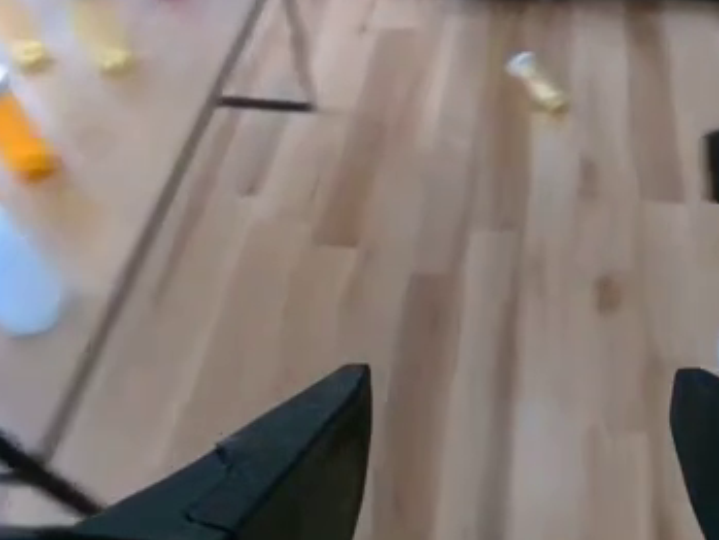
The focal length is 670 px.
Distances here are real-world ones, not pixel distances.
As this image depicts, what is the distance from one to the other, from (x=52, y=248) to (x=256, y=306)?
0.168 metres

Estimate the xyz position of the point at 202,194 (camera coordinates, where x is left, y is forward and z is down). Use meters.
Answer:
(0.127, 0.588, -0.062)

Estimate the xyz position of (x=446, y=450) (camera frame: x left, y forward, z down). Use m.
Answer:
(-0.057, 0.433, 0.118)

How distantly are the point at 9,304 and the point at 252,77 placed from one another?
16.08 inches

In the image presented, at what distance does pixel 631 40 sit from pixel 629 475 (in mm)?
454

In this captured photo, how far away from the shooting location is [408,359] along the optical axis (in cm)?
47.4

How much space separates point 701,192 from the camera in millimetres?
524

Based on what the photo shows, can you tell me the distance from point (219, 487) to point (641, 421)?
41.7 centimetres

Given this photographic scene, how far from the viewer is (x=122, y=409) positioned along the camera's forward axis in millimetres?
481

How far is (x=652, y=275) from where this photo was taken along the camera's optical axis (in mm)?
485

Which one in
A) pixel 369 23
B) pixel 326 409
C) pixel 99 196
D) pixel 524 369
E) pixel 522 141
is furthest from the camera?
pixel 369 23

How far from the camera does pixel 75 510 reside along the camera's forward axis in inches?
12.66

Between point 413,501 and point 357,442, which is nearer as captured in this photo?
point 357,442

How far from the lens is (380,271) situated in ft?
1.707

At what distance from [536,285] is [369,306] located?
0.416 ft

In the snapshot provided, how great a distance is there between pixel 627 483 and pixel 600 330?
0.368 ft

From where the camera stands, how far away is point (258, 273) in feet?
1.747

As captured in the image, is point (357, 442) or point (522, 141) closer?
point (357, 442)

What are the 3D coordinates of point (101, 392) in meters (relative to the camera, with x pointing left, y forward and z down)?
(0.173, 0.490, 0.084)

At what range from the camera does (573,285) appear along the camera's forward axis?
1.608 ft

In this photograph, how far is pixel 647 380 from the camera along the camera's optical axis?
43.9 cm

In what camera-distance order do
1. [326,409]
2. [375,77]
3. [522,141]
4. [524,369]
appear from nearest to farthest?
[326,409] < [524,369] < [522,141] < [375,77]

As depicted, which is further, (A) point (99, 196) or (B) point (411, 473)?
(B) point (411, 473)
